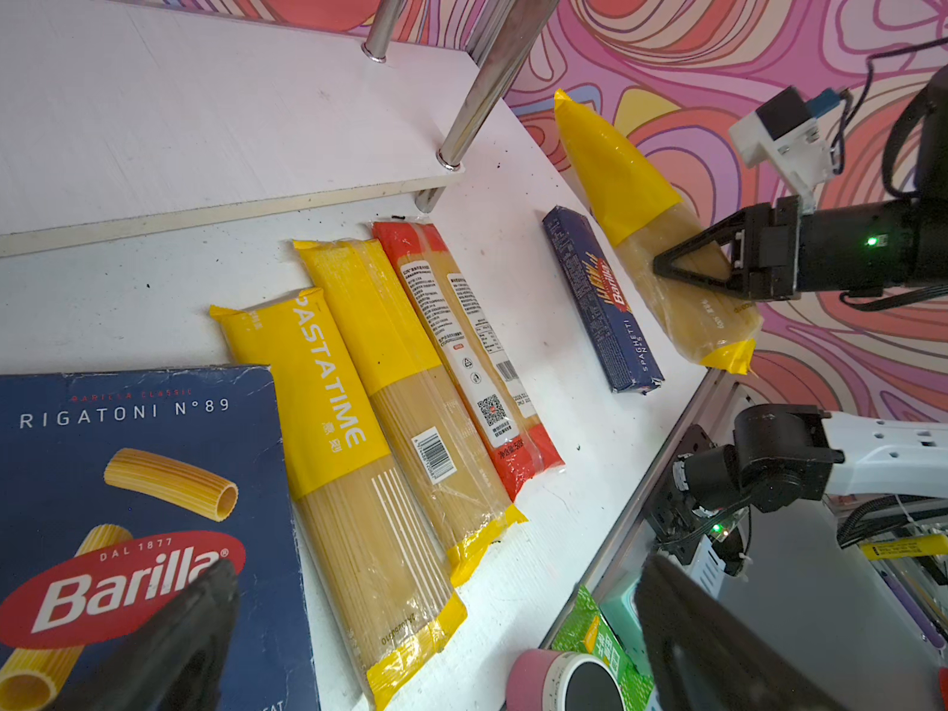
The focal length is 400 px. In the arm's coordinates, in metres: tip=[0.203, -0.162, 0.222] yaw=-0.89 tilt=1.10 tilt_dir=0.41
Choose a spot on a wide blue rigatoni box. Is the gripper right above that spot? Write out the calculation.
Wide blue rigatoni box: pixel (104, 467)
Spot straight below the gripper: (297, 613)
Offset right in the image: about -0.100 m
Offset up in the image: about 0.056 m
Image right, in the arm's axes = (cos(yaw), sin(yaw)) = (cos(-0.89), sin(-0.89)) = (0.629, -0.777)
Image up, in the arm's axes = (-sin(yaw), cos(yaw)) = (0.777, 0.629)
Move = offset right * image right + offset up * image up = -0.100 * (0.629, -0.777) + 0.056 * (0.777, 0.629) = (-0.019, 0.113) m
Target = tip + move = (0.203, -0.162) + (-0.019, 0.113) = (0.184, -0.049) m
Length of the move = sqrt((-0.019)^2 + 0.113^2) = 0.115 m
Lined up (within 0.02 m)? 0.115 >= 0.02, so no
